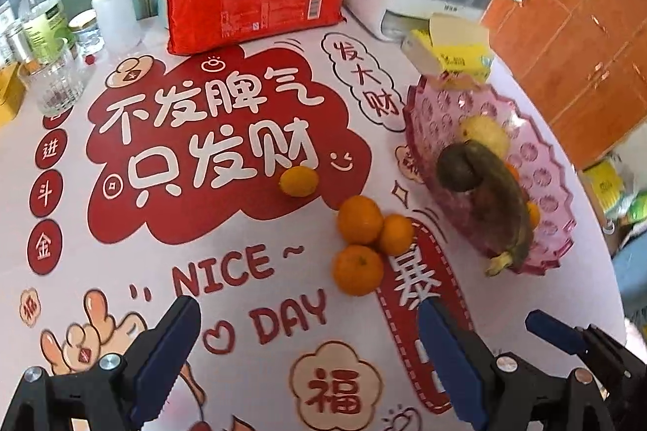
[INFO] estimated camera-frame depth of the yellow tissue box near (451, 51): 39.0 cm.
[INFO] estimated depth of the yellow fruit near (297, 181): 28.7 cm.
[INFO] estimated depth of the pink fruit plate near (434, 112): 34.3 cm.
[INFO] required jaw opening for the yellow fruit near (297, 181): 3.7 cm.
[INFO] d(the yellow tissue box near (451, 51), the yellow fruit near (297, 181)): 34.7 cm.
